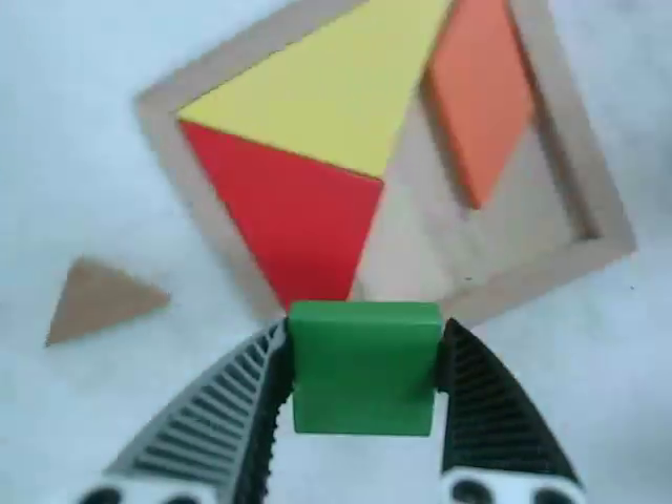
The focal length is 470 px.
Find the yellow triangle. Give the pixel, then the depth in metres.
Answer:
[324,89], 0.145 metres

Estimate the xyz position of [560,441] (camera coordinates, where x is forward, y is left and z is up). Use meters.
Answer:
(0.183, -0.086, -0.072)

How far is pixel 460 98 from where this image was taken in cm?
14.4

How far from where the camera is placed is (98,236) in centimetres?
17.0

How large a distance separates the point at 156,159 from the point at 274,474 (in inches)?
5.08

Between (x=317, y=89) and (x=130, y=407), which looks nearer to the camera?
(x=317, y=89)

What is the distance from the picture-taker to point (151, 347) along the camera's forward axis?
180mm

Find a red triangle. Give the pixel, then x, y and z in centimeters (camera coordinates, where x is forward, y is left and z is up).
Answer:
(298,215), at (15.5, 1.2, 1.2)

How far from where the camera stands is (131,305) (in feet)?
0.55

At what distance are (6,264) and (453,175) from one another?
163 mm

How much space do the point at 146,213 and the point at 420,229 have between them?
0.315 feet

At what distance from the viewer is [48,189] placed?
6.55 inches

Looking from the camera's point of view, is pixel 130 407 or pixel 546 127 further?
pixel 130 407

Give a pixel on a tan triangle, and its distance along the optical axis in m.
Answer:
(101, 298), 0.167 m

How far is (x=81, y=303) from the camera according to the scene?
16.8 cm

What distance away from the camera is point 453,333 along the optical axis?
11.7cm

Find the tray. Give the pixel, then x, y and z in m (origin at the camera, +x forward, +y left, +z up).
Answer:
[594, 205], at (0.152, -0.082, 0.015)

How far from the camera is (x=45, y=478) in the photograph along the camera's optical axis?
0.645 feet

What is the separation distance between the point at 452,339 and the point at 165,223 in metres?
0.11

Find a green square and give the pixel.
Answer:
(363, 368)

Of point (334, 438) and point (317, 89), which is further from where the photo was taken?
point (334, 438)

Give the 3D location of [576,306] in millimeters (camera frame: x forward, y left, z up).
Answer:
(169, -86, -19)
